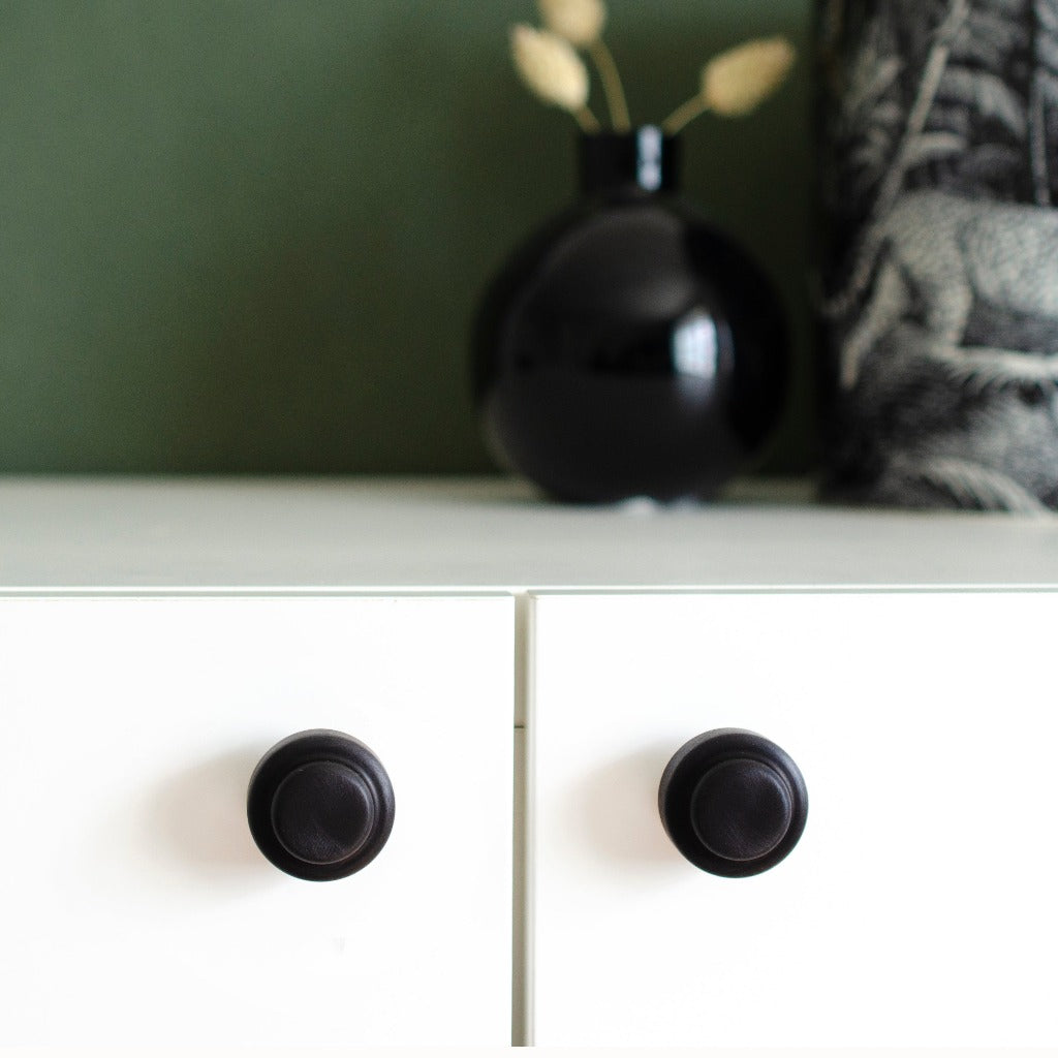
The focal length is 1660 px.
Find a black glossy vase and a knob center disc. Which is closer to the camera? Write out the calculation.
Black glossy vase: pixel (629, 342), depth ≈ 56.5 cm
Knob center disc: pixel (322, 812), depth ≈ 36.5 cm
Compare the depths: 36.5 < 56.5
Answer: knob center disc
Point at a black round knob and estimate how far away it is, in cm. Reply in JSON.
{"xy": [319, 805], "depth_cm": 36.5}
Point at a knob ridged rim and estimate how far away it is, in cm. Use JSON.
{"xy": [309, 756], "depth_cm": 36.8}
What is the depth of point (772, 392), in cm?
59.3
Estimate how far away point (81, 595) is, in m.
0.378
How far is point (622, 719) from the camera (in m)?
0.382
